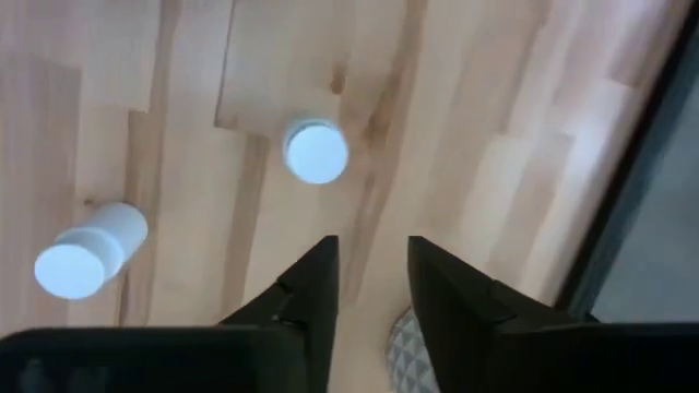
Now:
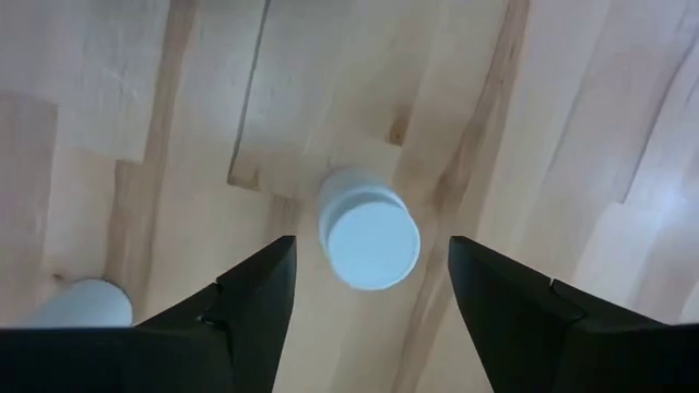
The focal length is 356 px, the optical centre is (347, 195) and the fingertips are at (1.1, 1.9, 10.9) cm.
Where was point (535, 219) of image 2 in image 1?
[441, 150]
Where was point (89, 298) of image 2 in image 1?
[113, 217]
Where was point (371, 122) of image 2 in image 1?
[317, 78]
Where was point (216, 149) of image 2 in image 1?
[204, 100]
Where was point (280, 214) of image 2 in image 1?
[254, 148]
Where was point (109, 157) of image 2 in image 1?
[123, 109]
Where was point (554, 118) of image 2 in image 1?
[451, 71]
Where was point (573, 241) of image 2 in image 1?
[468, 166]
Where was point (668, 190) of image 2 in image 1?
[535, 121]
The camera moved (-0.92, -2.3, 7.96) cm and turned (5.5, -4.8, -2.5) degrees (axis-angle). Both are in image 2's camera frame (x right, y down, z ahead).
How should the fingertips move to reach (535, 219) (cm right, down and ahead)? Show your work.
Match in image 1: (441, 150)
Lens distortion: small
Corrected for the turn = (441, 150) rotated by (-5.5, 4.8, 2.5) degrees = (474, 189)
Parallax in x = 474 - 535 = -61 px
Pixels from centre = 474 - 347 = 127 px
Depth = (focal length × move right - pixels from centre × move ahead) / parallax = (356 × (-0.92) - 127 × 7.96) / (-61) = (-327.52 - 1010.92) / (-61) = -1338.44 / (-61) = 21.9 cm
Right of the camera = (x - centre x) × depth / focal length = (535 - 347) × 21.9 / 356 = 11.6 cm
Down from the camera = (y - centre y) × depth / focal length = (219 - 195) × 21.9 / 356 = 1.5 cm
Offset = (right, down, depth) - fingertips = (11.6, 1.5, 21.9) - (1.1, 1.9, 10.9) = (10.5, -0.4, 11.0) cm
Would the fingertips close on that exact spot? no
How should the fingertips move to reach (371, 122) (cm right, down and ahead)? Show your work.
Match in image 1: (317, 78)
Lens distortion: small, but the parallax is too slight for a reliable depth
Depth ≈ 19.2 cm
Right of the camera = (x - centre x) × depth / focal length = (371 - 347) × 19.2 / 356 = 1.3 cm
Down from the camera = (y - centre y) × depth / focal length = (122 - 195) × 19.2 / 356 = -3.9 cm
Offset = (right, down, depth) - fingertips = (1.3, -3.9, 19.2) - (1.1, 1.9, 10.9) = (0.2, -5.8, 8.3) cm
Would the fingertips close on that exact spot? no
